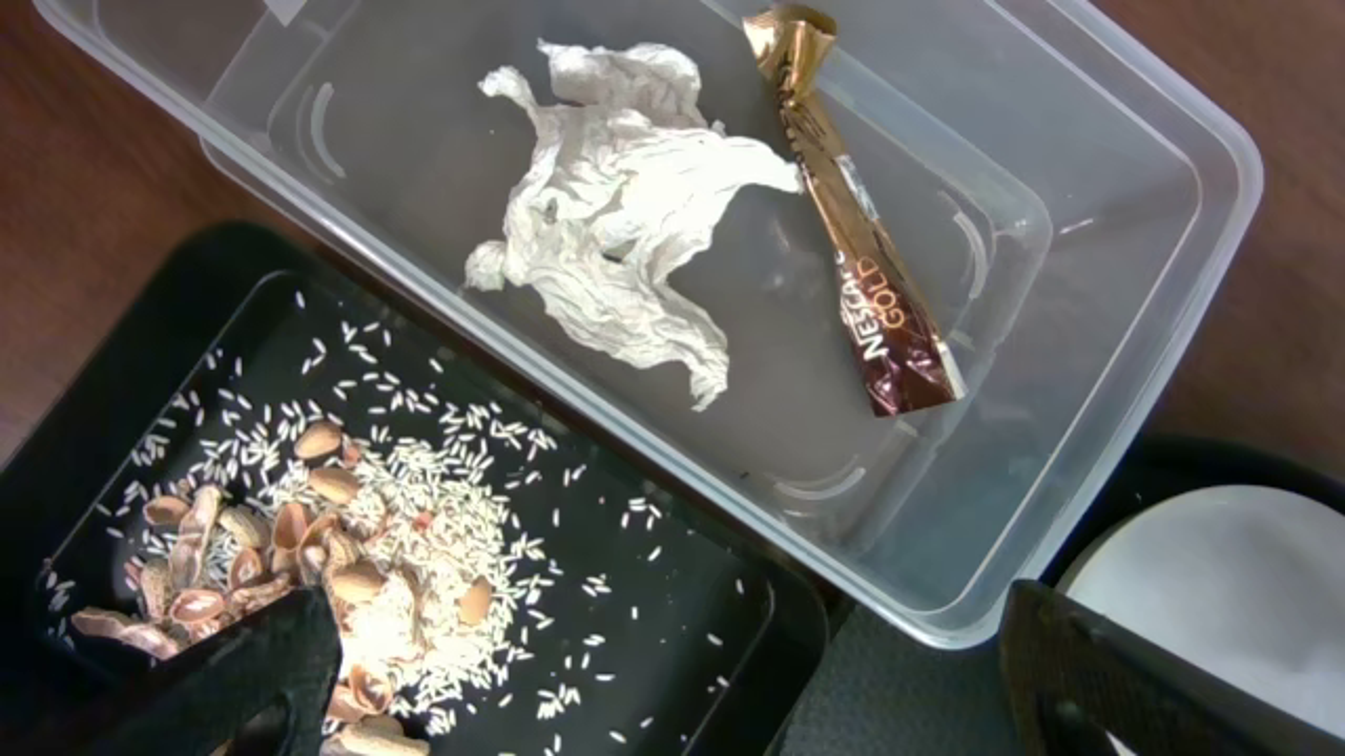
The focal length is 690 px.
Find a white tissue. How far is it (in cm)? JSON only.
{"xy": [637, 175], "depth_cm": 24.2}
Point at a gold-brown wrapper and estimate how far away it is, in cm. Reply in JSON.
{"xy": [913, 379], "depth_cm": 27.0}
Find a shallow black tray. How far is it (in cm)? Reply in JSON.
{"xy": [217, 307], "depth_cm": 26.4}
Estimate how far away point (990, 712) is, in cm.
29.4
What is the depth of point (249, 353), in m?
0.267
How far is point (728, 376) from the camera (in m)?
0.287
